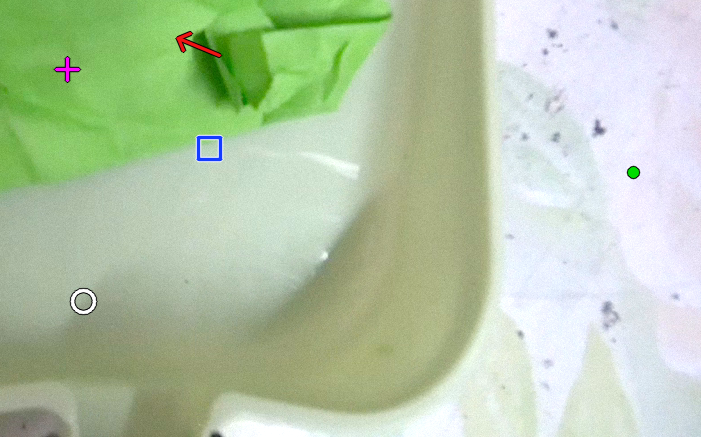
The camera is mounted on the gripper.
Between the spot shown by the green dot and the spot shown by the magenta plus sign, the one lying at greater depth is the spot shown by the green dot.
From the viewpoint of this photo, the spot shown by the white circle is 103 millimeters away.
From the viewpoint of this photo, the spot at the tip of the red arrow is 93 millimeters away.
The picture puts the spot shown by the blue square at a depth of 113 millimeters.
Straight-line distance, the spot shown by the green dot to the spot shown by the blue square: 108 millimeters.
